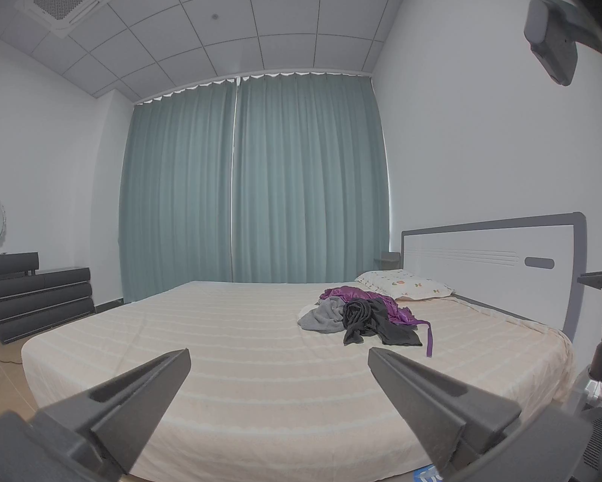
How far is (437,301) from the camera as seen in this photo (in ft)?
3.265

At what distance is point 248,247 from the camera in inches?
78.08

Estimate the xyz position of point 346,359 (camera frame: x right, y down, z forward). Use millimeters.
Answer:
(140, 339, 499)

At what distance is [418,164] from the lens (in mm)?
1478

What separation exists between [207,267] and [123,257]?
4.193 ft

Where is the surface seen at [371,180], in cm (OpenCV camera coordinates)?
(77.5, -66.2, 206.7)

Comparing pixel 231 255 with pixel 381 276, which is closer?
pixel 381 276

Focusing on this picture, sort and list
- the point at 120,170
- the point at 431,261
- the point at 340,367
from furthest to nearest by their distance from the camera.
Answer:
the point at 120,170
the point at 431,261
the point at 340,367

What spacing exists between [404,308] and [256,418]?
0.814 metres

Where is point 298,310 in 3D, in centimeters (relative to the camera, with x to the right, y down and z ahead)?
(-1.1, 34.3, 92.7)

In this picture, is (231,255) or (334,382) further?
(231,255)

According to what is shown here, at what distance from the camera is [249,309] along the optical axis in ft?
3.018

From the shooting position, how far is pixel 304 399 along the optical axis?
0.337 metres

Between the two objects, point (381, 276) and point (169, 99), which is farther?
point (169, 99)

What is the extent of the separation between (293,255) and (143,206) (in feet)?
6.397

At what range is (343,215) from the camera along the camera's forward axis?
2.041m

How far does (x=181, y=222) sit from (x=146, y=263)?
71.1cm

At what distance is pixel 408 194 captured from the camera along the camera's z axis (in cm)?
167.5

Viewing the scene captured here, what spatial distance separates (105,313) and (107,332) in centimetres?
28.1

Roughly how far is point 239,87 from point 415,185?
228.8 centimetres

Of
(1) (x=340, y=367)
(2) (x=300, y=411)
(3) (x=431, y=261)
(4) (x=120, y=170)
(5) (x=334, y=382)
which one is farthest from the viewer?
(4) (x=120, y=170)

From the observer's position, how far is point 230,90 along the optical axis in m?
2.014

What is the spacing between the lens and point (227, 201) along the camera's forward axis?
78.00 inches
